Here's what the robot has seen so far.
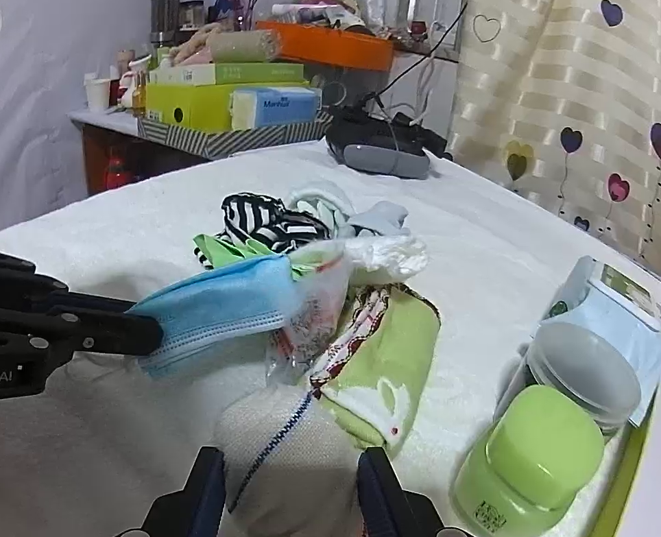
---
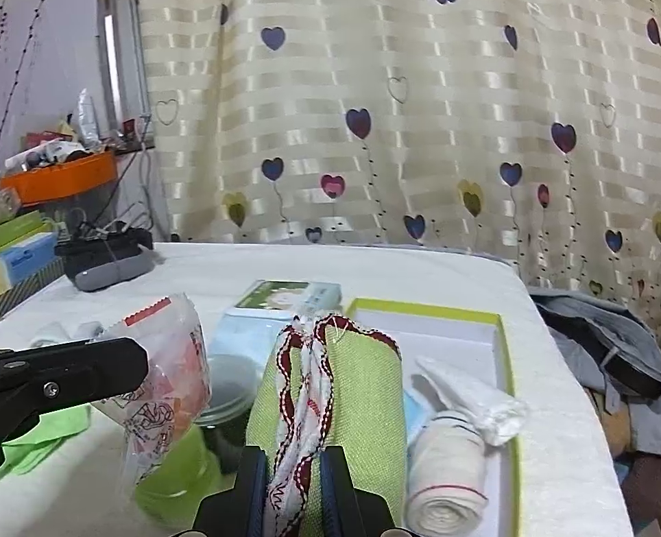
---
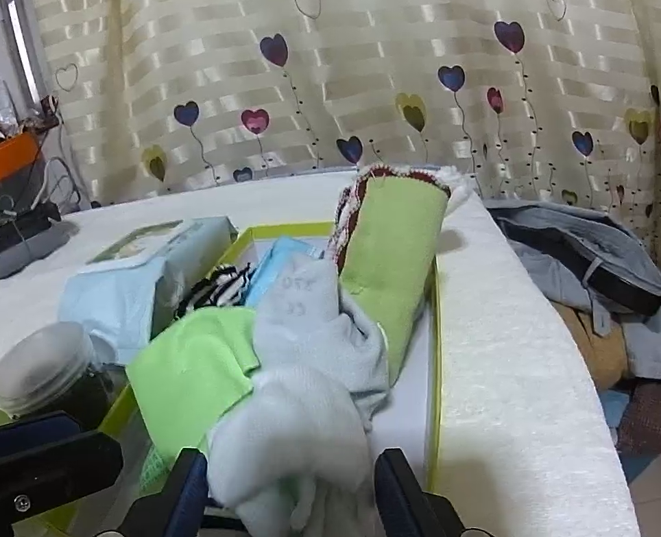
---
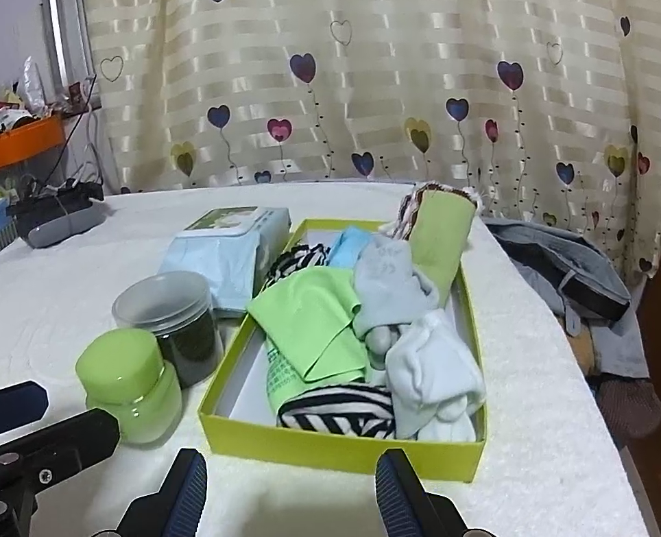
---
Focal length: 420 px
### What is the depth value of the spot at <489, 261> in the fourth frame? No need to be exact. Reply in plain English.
433 mm or so.

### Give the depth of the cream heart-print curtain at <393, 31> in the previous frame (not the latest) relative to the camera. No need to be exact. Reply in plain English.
It's 644 mm away.

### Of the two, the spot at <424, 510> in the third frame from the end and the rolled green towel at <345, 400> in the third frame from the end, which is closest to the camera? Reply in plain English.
The rolled green towel at <345, 400> in the third frame from the end, it seems.

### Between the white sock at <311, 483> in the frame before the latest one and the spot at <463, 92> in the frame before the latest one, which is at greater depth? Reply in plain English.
Looks like the spot at <463, 92> in the frame before the latest one.

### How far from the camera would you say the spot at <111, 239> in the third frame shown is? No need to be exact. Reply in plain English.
I'd estimate 509 mm.

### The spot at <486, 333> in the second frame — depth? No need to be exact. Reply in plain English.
Around 402 mm.

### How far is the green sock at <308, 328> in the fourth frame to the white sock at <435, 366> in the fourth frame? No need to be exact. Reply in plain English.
Best guess: 96 mm.

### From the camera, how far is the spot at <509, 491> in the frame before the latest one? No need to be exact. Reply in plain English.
Somewhere near 153 mm.

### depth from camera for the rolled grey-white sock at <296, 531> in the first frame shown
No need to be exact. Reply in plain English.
I'd say 107 mm.

